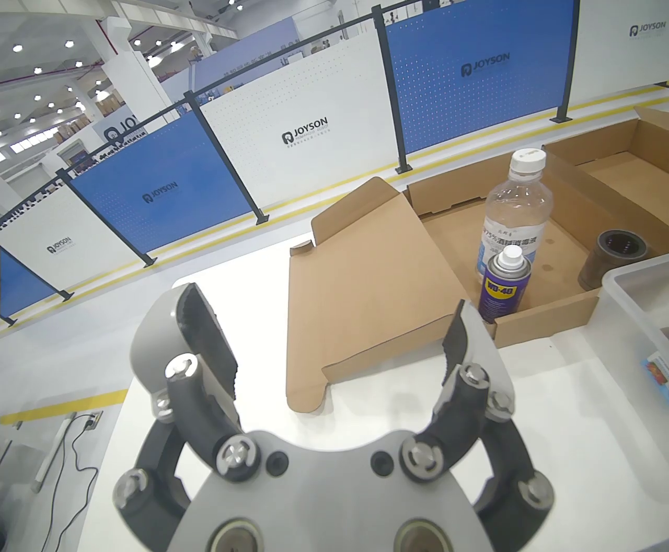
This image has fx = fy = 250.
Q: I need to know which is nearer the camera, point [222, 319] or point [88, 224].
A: Point [222, 319]
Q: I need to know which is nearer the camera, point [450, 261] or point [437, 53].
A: Point [450, 261]
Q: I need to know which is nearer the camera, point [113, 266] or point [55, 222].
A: Point [55, 222]
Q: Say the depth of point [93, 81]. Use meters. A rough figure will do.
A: Approx. 2.5 m
